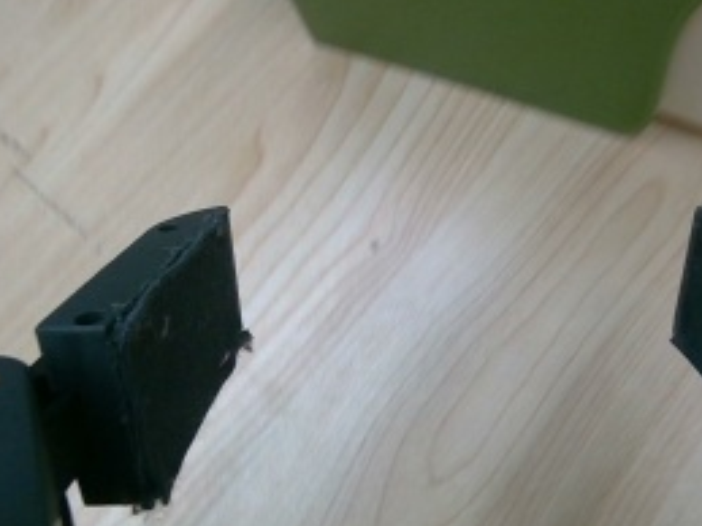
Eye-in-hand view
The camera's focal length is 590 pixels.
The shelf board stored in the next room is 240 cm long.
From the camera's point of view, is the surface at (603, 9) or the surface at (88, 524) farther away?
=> surface at (88, 524)
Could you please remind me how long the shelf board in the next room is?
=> The shelf board in the next room is 240 cm long.
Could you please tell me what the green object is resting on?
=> A pale wood-grain surface
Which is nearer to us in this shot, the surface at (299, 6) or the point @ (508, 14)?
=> point @ (508, 14)
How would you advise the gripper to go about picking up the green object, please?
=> Move towards the top of the view, line the jaws up with the green object, and close them gently.
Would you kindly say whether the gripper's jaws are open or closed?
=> Open
